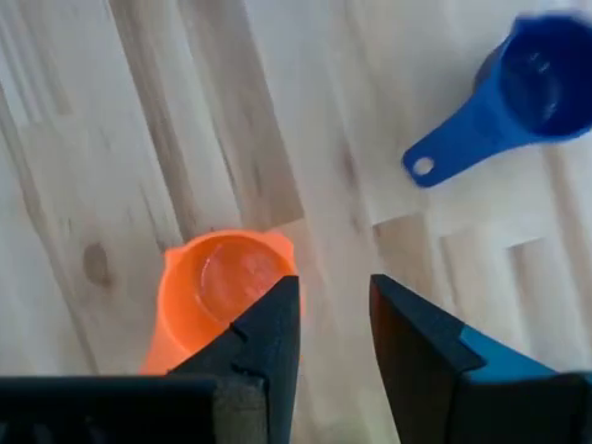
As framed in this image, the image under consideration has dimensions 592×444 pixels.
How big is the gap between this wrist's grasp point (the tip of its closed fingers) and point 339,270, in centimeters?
18.4

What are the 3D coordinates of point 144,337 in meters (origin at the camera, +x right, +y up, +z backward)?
(-0.110, -0.084, -0.293)

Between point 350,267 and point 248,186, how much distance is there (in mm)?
94

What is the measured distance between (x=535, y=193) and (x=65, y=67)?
0.35 metres

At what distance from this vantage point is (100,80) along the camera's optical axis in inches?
11.04

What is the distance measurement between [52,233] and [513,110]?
34.0 cm

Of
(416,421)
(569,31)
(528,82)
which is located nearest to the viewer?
(416,421)

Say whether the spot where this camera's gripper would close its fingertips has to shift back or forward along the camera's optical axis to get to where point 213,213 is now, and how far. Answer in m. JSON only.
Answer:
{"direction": "forward", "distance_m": 0.179}

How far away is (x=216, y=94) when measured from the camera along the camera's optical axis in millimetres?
282

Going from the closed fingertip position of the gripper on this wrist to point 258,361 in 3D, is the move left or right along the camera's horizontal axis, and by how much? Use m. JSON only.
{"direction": "left", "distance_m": 0.018}

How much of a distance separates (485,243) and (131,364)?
275 millimetres

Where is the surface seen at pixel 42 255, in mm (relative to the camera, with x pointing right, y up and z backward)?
(-182, -24, -288)

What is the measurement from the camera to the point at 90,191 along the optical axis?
285 millimetres

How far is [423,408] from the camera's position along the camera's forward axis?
0.07 meters

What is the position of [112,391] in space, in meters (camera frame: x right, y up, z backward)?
(-0.016, -0.015, -0.034)

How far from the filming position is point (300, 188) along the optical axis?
287 millimetres

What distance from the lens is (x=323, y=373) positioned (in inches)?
11.67

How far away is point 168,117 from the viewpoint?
0.927 ft

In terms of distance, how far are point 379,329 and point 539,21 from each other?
0.23 meters

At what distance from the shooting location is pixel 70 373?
294mm

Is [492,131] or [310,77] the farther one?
[310,77]

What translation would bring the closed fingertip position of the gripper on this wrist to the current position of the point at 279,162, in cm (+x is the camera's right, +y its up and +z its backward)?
(-2.4, 6.2, -17.7)

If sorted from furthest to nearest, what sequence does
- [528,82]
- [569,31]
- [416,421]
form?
[528,82] → [569,31] → [416,421]

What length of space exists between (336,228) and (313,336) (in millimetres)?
81

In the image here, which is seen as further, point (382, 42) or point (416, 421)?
point (382, 42)

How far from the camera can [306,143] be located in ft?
0.94

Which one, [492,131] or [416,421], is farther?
[492,131]
